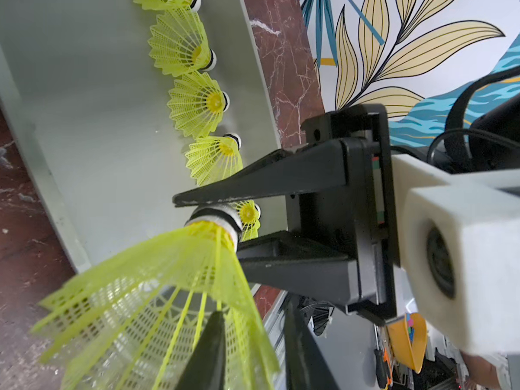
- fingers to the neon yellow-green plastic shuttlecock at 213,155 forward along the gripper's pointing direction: 244 millimetres.
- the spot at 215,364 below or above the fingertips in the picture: Below.
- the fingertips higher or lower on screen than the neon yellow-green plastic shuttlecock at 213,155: Lower.
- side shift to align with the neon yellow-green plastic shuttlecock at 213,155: Left: 48 millimetres.
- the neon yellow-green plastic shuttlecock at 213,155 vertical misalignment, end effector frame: Down: 65 millimetres.
